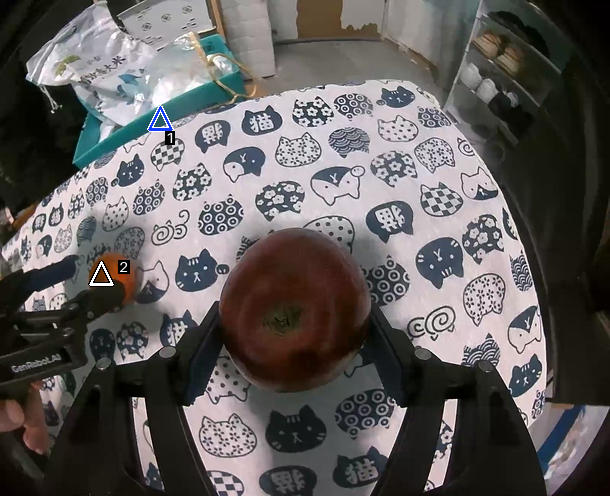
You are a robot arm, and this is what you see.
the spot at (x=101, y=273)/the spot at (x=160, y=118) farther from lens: spot at (x=160, y=118)
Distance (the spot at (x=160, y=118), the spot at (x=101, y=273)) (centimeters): 29
